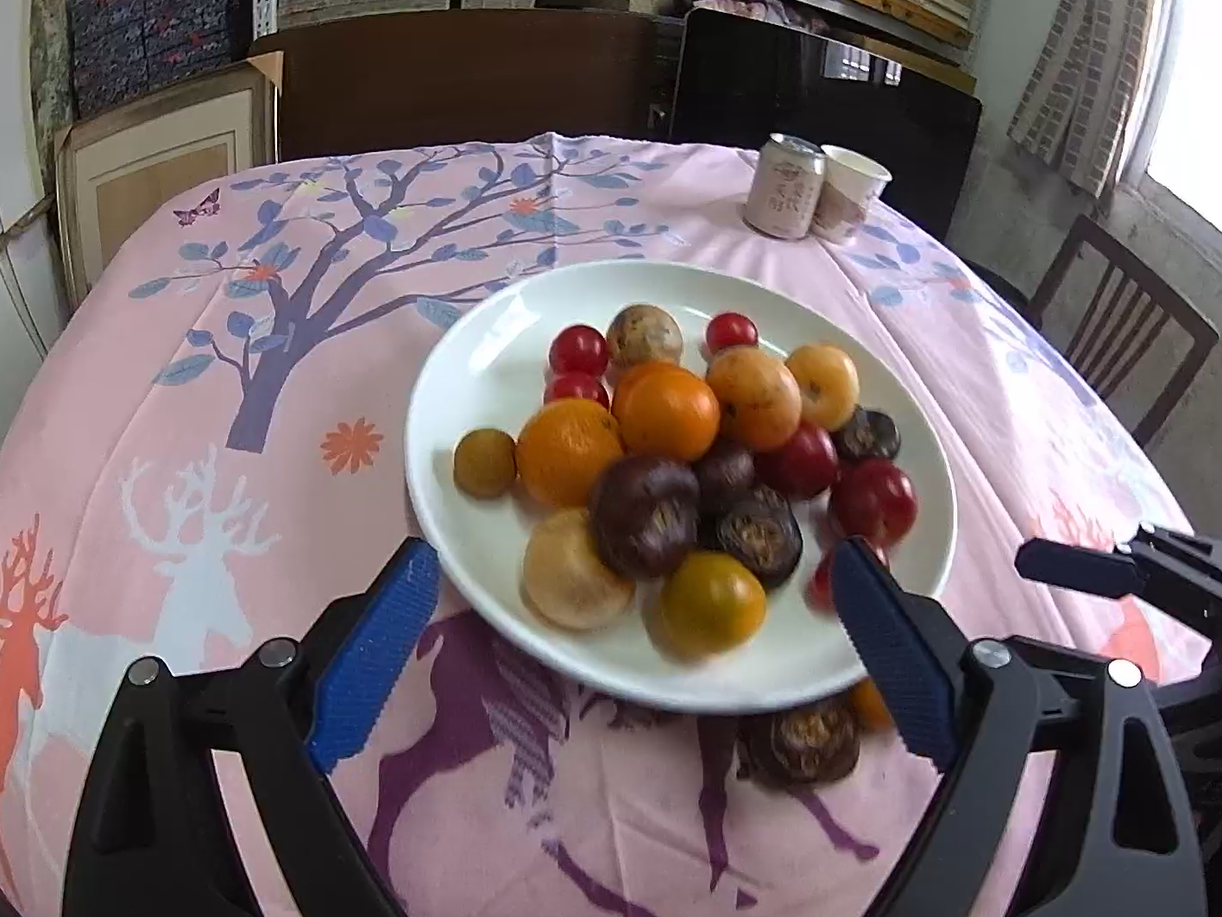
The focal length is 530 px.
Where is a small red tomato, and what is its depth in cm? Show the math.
Pixel: (581, 350)
Opposite edges: (549, 348), (608, 352)
Size in pixels = sqrt((608 - 549)**2 + (352 - 348)**2) = 59 px
Actual size ~ 2.9 cm
Distance = focal length * actual size / size in pixels = 530 * 2.9 / 59 = 26.1 cm
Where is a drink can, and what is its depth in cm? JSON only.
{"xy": [787, 186], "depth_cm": 43.7}
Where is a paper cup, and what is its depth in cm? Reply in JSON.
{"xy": [854, 178], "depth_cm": 43.5}
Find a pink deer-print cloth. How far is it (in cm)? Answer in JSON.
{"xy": [202, 454], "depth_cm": 20.3}
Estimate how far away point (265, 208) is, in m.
0.387
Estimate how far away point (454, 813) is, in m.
0.130
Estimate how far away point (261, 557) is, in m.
0.178
